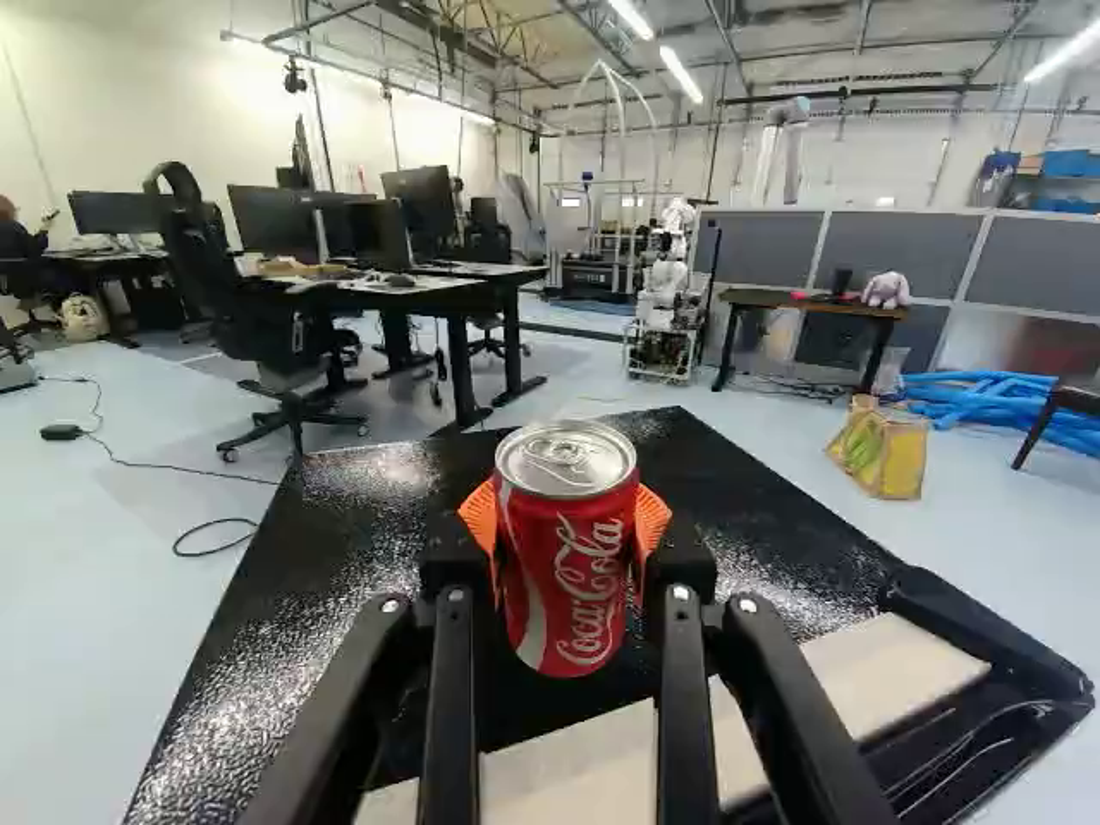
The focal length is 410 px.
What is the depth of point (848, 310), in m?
2.443
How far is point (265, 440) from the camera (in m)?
2.099
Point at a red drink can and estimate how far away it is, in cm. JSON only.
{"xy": [568, 473], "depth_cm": 15.1}
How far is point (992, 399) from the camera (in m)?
2.404
